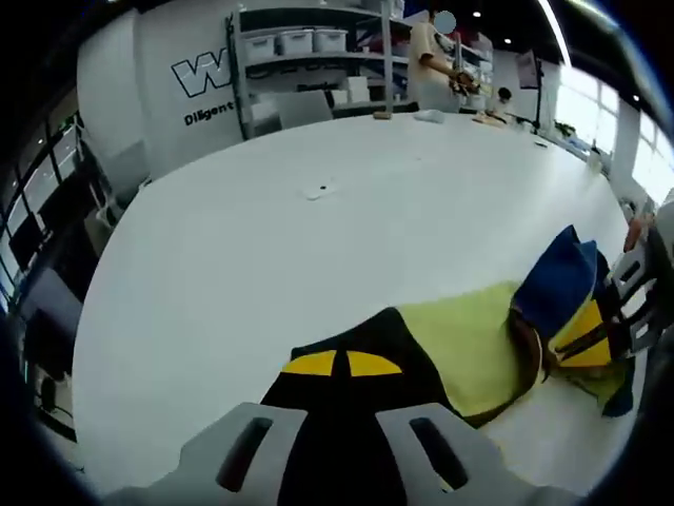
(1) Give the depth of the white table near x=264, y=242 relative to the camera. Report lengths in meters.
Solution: 0.243
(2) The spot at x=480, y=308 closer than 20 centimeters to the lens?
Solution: yes
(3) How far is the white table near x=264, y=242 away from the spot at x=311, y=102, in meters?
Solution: 1.711
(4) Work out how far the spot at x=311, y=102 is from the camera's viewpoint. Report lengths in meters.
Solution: 1.476
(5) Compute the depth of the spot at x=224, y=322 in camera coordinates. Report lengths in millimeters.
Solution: 168
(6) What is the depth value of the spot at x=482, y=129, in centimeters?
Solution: 77.5
